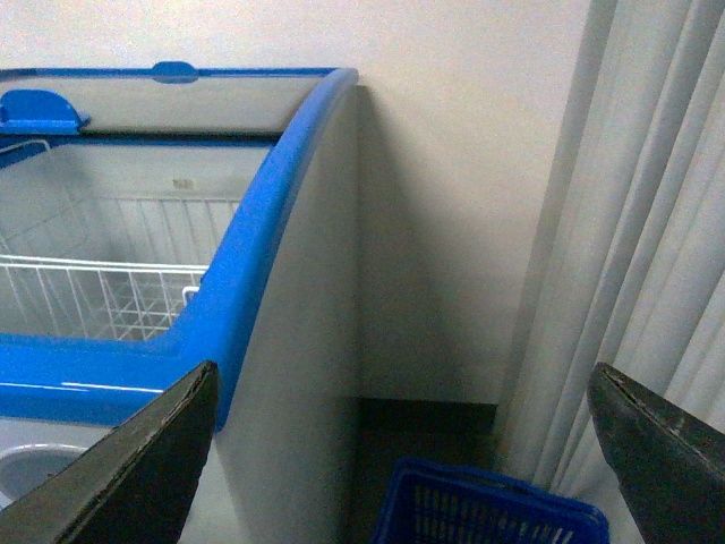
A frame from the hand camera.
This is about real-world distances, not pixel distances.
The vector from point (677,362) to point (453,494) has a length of 0.390 meters.
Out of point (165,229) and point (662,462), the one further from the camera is point (165,229).
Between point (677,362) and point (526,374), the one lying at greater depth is point (526,374).
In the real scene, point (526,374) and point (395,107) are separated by 0.474 meters, point to point.
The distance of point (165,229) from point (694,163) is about 0.695 meters.
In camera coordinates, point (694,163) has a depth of 0.374 meters.
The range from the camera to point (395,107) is 0.643 meters.
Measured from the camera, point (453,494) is 0.671 meters away.
